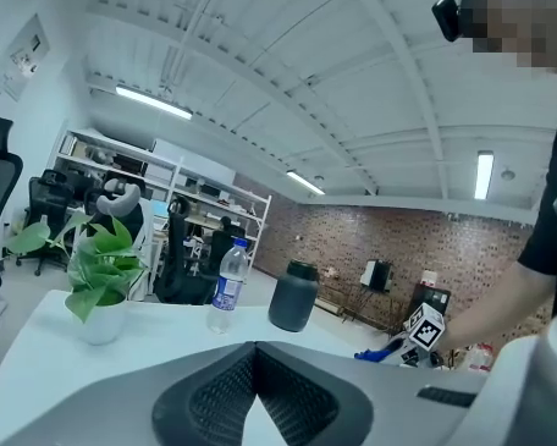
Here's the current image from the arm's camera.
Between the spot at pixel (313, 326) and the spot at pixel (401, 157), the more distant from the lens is the spot at pixel (401, 157).
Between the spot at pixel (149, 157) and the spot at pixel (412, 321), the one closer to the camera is the spot at pixel (412, 321).
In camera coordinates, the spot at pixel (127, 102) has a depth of 2.35 metres.
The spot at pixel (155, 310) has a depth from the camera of 0.35 metres.
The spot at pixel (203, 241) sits 2.79 metres from the camera.
